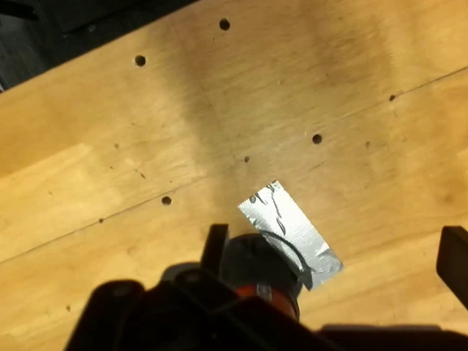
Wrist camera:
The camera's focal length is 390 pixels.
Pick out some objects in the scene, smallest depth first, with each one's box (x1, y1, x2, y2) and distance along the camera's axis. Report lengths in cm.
black and orange cylinder: [219, 234, 302, 320], 36.7 cm
silver duct tape piece: [238, 181, 343, 290], 39.5 cm

